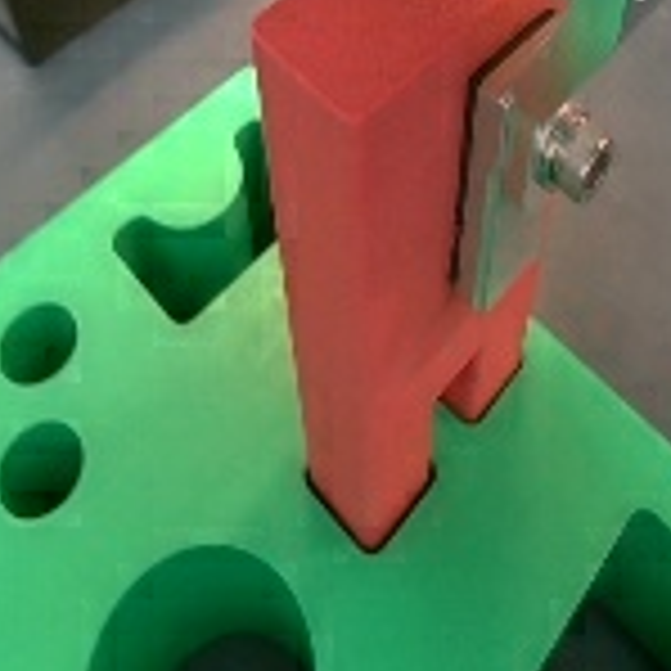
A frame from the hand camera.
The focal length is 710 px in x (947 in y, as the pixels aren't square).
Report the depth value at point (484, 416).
I'd say 19.0 cm.
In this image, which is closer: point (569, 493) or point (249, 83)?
Point (569, 493) is the nearer one.
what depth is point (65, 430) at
About 19.6 cm from the camera.
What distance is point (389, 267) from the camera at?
That's 12.1 cm.
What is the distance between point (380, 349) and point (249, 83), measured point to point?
Close to 14.6 cm.
